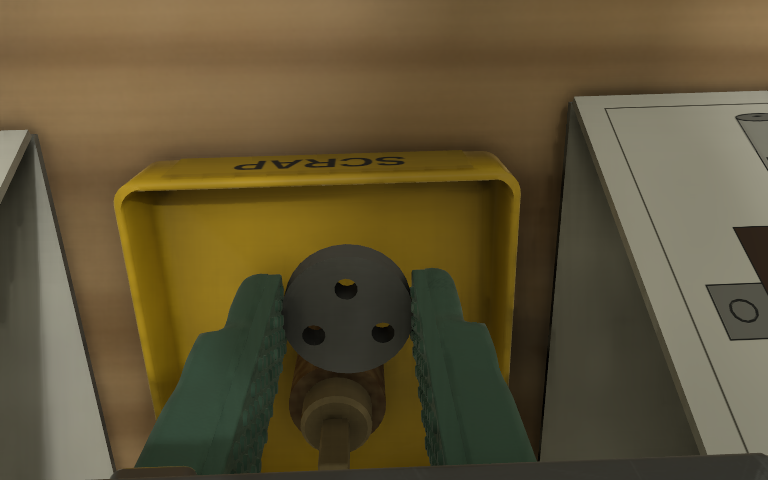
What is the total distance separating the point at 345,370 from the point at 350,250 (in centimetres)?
3.3

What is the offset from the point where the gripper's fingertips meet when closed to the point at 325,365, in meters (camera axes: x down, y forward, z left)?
(0.016, -0.001, 0.006)

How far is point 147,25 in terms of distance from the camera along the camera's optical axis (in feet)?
0.664

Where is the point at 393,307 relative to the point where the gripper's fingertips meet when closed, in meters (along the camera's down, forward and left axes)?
(0.000, -0.007, -0.012)

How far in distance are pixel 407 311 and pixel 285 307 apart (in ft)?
0.102

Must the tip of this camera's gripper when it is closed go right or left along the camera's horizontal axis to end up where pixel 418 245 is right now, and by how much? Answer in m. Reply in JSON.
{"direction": "right", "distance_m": 0.023}

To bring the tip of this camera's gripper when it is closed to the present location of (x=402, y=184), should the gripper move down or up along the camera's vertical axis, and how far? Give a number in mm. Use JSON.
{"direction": "up", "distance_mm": 37}

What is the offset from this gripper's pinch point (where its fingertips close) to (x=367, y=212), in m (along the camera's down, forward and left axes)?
(-0.027, 0.062, -0.003)

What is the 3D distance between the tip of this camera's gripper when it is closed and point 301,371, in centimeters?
6.1

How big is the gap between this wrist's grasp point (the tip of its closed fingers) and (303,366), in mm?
62

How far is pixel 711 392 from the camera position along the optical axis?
0.469 ft

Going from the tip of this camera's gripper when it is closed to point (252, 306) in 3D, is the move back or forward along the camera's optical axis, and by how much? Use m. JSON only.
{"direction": "back", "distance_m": 0.022}

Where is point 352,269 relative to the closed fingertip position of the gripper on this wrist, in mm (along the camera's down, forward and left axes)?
(-10, -12, -2)

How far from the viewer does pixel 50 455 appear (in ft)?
0.859

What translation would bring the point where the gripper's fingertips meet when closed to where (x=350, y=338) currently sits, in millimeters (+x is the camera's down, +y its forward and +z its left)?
(8, -4, -1)

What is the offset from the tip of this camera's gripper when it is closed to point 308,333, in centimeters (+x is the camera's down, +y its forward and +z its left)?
(0.8, 0.1, 1.1)

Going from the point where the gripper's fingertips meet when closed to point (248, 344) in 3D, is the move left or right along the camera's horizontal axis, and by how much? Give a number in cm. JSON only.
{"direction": "left", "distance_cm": 1.9}

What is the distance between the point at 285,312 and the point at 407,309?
31 millimetres

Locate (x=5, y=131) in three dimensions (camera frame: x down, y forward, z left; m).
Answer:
(-0.037, 0.208, 0.129)

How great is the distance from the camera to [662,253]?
0.552ft
